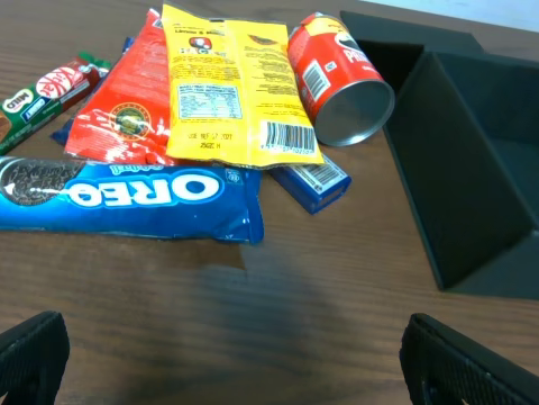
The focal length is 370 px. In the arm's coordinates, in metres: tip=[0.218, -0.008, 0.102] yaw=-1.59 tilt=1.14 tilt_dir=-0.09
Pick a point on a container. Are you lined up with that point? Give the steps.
Container: pixel (499, 169)
Spot straight below the gripper: below the picture
Error right in the picture ≈ 0.164 m
Error up in the picture ≈ 0.116 m
Picture right, in the arm's axes = (cos(yaw), sin(yaw)) = (cos(-1.59), sin(-1.59)) = (-0.019, -1.000)
Picture up, in the arm's axes = (-sin(yaw), cos(yaw)) = (1.000, -0.019)
Move = error right × picture right + error up × picture up = 0.164 × (-0.019, -1.000) + 0.116 × (1.000, -0.019) = (0.113, -0.166) m
Goal = tip + move = (0.218, -0.008) + (0.113, -0.166) = (0.331, -0.174) m
Distance to move = √(0.113² + (-0.166)²) = 0.201 m
Lined up (within 0.02 m)? 0.201 ≥ 0.02, so no
